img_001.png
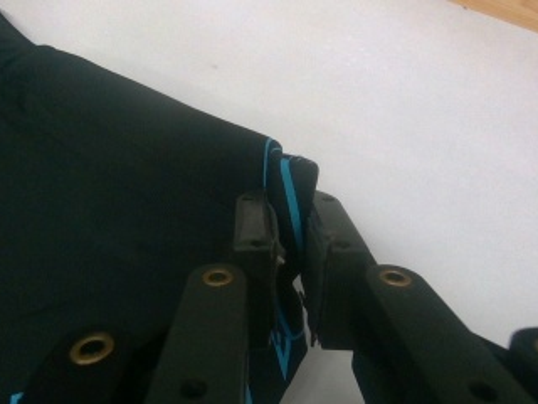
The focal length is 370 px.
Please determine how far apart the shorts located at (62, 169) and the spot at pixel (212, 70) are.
3.6 inches

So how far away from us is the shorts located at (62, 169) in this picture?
6.1 inches

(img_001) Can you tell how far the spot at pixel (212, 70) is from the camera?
7.7 inches

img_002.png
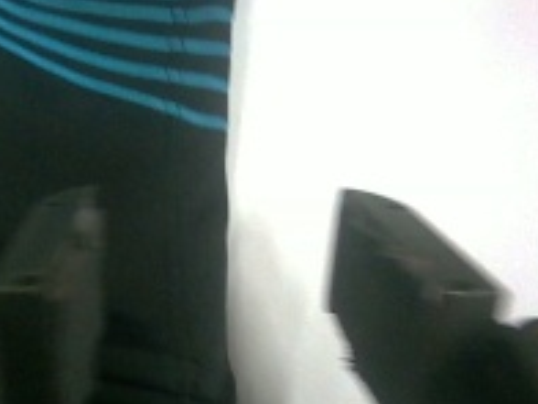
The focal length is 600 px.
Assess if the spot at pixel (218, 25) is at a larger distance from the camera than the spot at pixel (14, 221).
Yes

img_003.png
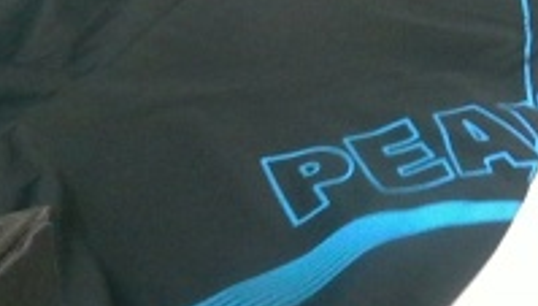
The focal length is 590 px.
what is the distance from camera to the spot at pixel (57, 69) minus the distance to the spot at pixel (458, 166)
1.8 inches

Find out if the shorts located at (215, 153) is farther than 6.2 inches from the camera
Yes

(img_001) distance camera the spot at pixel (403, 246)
6.0 inches

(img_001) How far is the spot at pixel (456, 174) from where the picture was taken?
6.9 inches

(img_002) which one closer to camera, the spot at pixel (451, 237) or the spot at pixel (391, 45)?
The spot at pixel (451, 237)

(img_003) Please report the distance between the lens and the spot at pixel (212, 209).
8.2 inches

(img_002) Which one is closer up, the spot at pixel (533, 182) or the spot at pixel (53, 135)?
The spot at pixel (53, 135)

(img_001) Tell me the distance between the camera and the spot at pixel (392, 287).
2.7 inches

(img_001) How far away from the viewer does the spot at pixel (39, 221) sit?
5.4 inches

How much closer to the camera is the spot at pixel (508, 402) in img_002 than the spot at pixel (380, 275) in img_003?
4.6 inches

